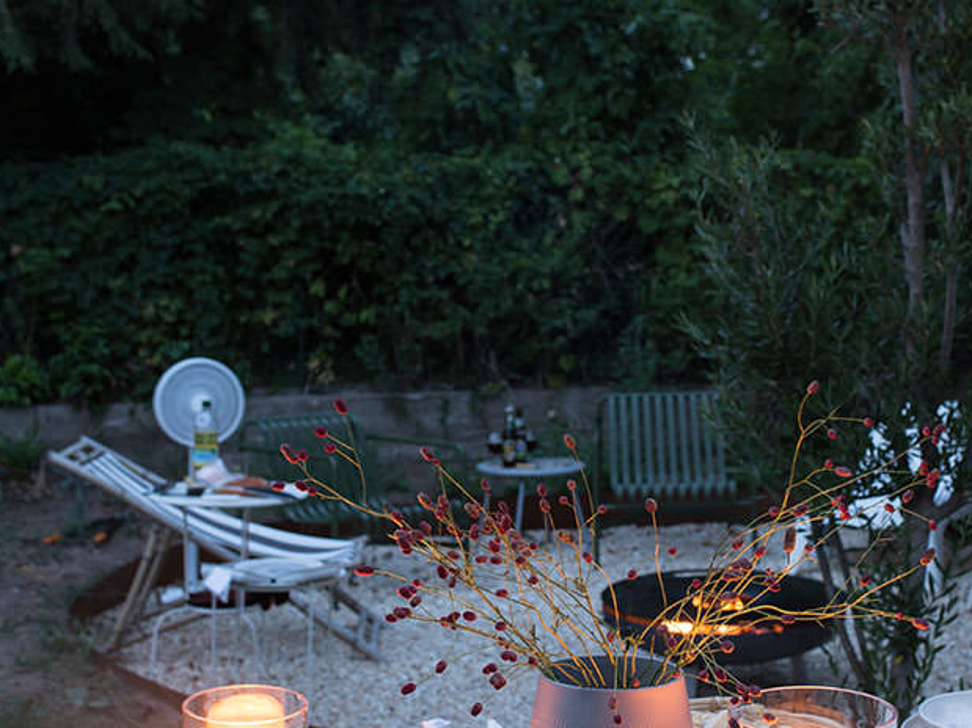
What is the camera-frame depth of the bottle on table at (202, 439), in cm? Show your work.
Edge pixels: (203, 395), (199, 483)
Actual span across the view ≈ 36.1 cm
Span in pixels = √((203 − 199)² + (483 − 395)²) = 88 px
Focal length ≈ 1470 px
Depth = focal length × actual span / span in pixels = 1470 × 36.1 / 88 = 603.0 cm
